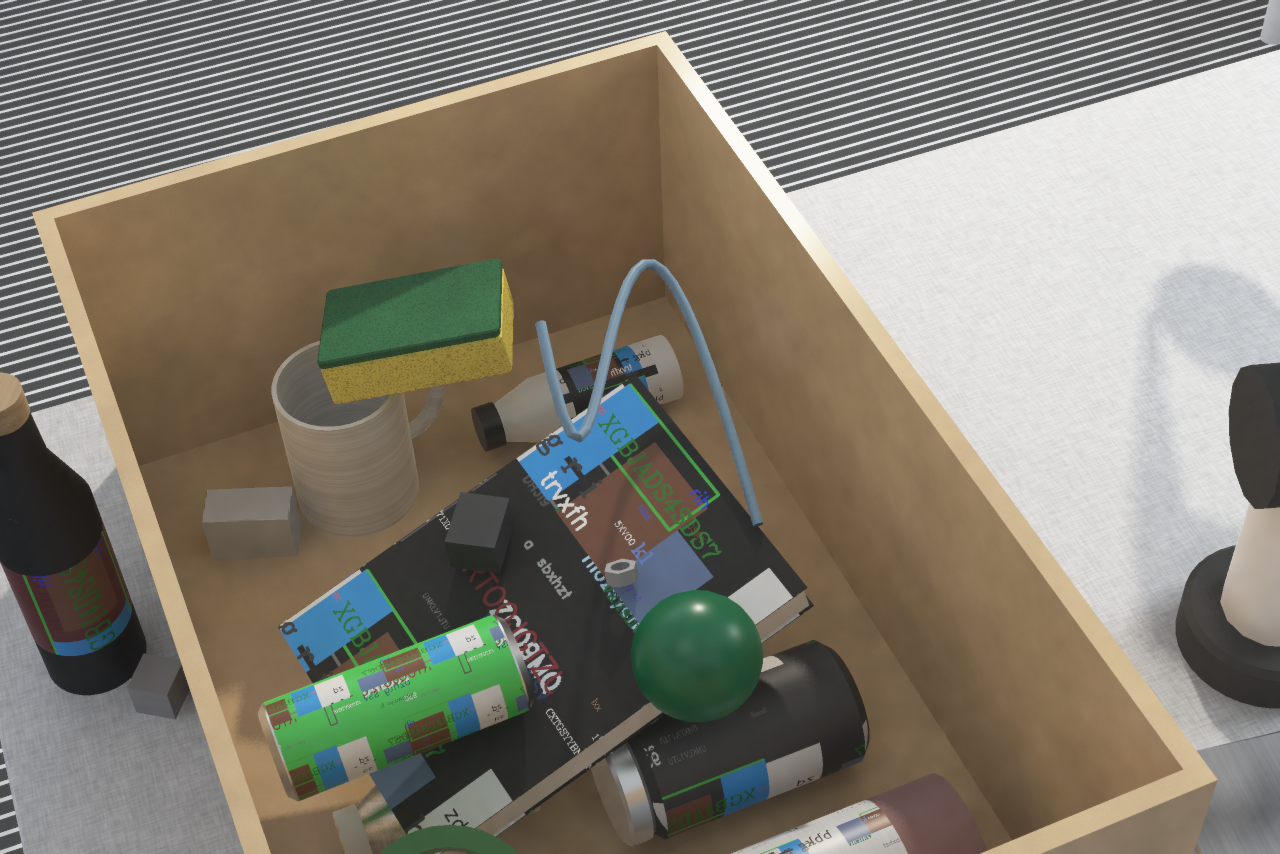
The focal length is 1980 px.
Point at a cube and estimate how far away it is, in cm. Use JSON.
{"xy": [158, 686], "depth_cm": 115.2}
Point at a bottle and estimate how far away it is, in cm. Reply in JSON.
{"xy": [61, 560], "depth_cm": 109.1}
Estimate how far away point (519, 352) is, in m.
1.36
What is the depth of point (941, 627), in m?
1.09
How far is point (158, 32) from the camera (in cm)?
263.8
